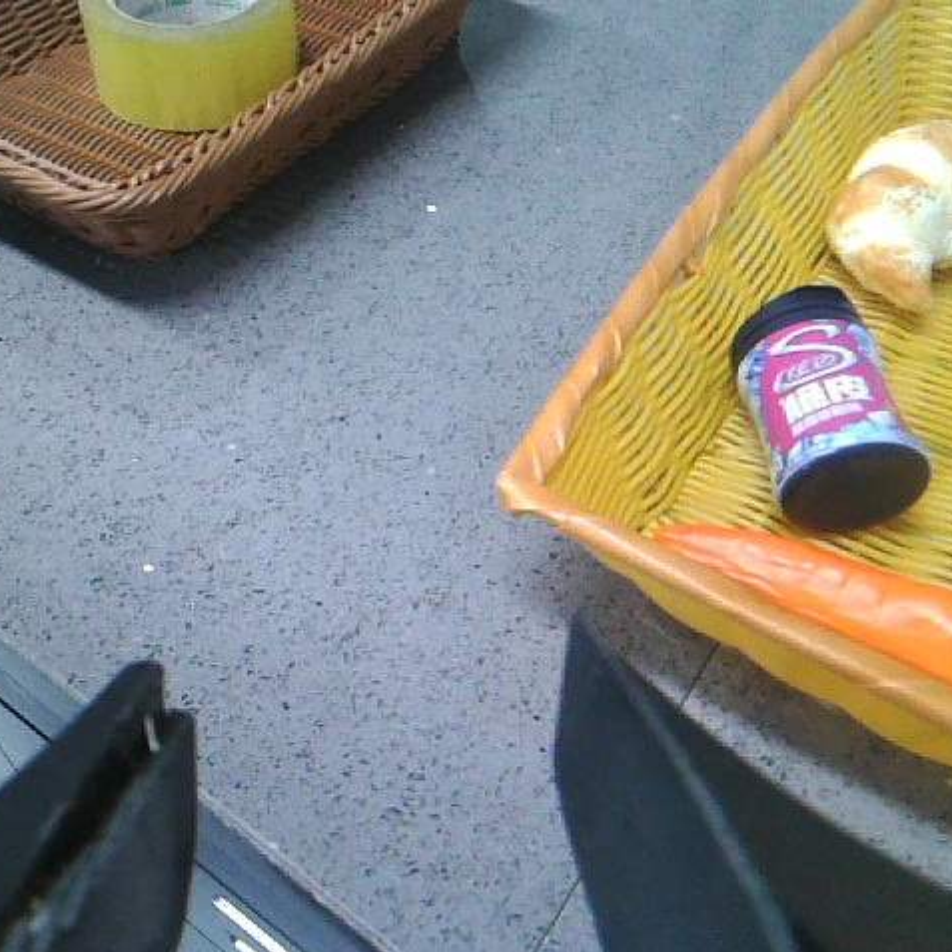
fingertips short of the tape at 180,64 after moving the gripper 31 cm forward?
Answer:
yes
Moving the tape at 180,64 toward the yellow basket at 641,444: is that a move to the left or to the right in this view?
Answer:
right
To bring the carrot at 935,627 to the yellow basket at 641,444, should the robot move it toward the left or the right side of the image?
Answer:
left
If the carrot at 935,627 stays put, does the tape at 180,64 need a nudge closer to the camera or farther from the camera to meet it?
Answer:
closer
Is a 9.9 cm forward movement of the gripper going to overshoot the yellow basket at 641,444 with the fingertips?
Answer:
no
